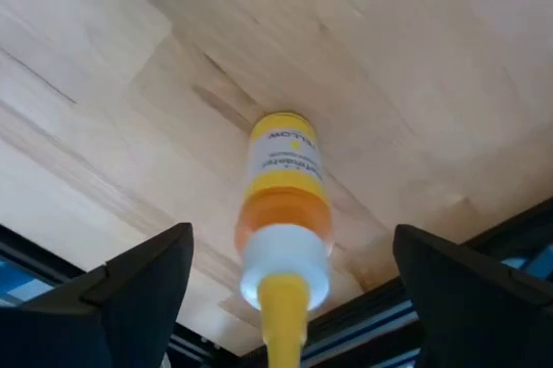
What do the fingertips have to move, sideways, up/down and forward/back, to reach the yellow bottle seen at (283, 221)?

0.5cm left, 0.8cm up and 0.4cm back, relative to the hand.

